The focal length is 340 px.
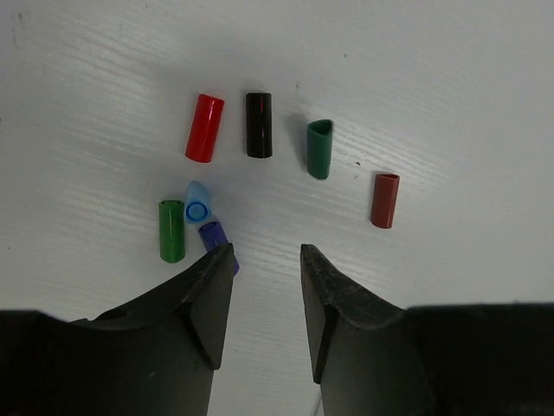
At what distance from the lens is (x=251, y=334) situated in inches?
8.11

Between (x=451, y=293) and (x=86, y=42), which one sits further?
(x=451, y=293)

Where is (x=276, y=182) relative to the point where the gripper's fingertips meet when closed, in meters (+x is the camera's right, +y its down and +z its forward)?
(0.004, -0.032, 0.029)

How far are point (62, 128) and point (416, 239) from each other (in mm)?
200

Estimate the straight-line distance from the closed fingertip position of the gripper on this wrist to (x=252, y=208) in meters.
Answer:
0.037

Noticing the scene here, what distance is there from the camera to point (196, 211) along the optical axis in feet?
0.483

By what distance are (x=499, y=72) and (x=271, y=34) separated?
0.433ft

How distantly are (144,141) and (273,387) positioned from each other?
17.3 centimetres

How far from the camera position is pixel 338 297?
8.5cm

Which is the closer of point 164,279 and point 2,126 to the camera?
point 2,126

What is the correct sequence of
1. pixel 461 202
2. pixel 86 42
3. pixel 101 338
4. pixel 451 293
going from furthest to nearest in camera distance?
pixel 451 293 → pixel 461 202 → pixel 86 42 → pixel 101 338

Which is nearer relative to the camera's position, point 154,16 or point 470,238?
point 154,16

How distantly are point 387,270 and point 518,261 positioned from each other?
0.344ft

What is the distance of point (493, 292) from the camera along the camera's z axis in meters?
0.242

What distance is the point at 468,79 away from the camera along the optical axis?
0.185 meters

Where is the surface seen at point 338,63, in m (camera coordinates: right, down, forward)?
(0.029, -0.074, 0.167)

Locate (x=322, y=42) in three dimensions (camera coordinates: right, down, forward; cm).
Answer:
(2.1, -8.2, 16.2)

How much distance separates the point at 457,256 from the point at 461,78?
0.367 feet

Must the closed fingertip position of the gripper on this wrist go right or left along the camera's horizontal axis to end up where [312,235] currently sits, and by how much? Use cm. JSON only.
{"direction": "right", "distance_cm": 2.5}

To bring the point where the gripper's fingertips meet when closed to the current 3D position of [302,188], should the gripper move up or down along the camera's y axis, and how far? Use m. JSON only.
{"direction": "up", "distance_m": 0.029}

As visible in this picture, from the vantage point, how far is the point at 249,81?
0.525ft

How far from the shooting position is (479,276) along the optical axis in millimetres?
234

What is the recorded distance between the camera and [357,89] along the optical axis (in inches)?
6.81

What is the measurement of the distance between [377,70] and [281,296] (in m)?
0.136

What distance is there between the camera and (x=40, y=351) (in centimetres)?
3.6

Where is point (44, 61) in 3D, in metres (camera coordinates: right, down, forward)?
(-0.098, -0.063, 0.139)

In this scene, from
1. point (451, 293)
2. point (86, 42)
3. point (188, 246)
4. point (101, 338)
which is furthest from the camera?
point (451, 293)
